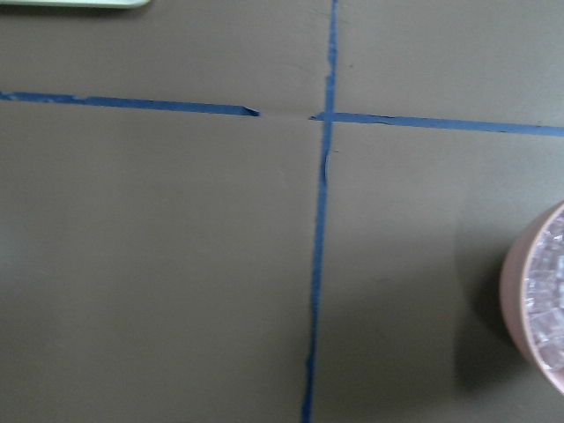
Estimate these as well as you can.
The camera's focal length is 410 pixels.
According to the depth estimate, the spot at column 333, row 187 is 434 mm from the camera.
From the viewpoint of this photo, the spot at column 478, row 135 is 443 mm away.
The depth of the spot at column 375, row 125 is 441 mm.
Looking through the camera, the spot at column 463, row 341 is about 424 mm away.
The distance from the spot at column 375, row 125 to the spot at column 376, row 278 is 164 mm.
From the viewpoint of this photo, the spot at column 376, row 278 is 428 mm away.
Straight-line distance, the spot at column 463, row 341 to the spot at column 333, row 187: 210 mm.
